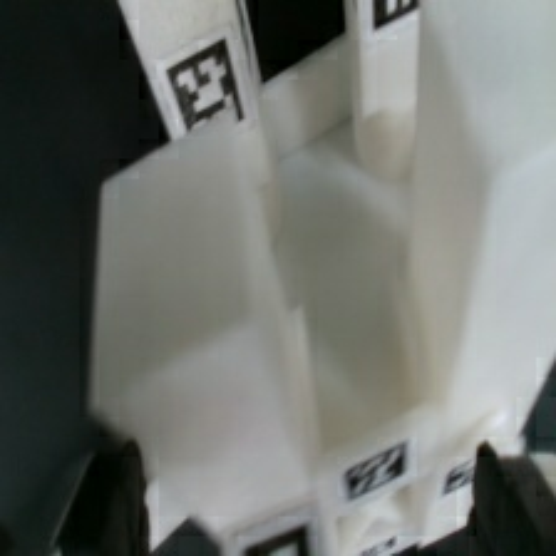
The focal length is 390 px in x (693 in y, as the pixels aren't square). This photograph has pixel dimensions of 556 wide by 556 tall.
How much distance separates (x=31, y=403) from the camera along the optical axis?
8.65 inches

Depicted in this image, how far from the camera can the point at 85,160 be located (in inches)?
7.48

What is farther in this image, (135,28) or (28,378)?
(28,378)

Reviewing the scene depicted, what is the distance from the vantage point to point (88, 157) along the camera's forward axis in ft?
0.62

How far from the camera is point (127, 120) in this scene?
187 millimetres

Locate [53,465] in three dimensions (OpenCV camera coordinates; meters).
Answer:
(-0.133, 0.063, 0.229)

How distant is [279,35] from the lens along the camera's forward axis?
183 mm

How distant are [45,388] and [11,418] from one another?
0.97 inches

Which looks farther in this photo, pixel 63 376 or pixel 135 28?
pixel 63 376

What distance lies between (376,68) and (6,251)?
191mm

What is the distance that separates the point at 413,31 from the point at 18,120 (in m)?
0.19

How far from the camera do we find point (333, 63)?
0.607ft

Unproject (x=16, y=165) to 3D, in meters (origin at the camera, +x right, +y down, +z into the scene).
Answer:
(-0.128, -0.029, 0.189)

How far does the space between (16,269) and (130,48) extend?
9.0 cm

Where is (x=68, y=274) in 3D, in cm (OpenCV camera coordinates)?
(-11.0, 0.0, 20.3)

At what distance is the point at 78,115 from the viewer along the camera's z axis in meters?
0.18

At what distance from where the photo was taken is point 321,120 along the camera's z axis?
0.19 meters

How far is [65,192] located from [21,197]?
0.073ft

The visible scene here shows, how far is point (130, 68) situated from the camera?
0.18m

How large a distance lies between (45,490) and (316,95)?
20.2 centimetres

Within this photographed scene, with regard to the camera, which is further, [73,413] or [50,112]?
[73,413]
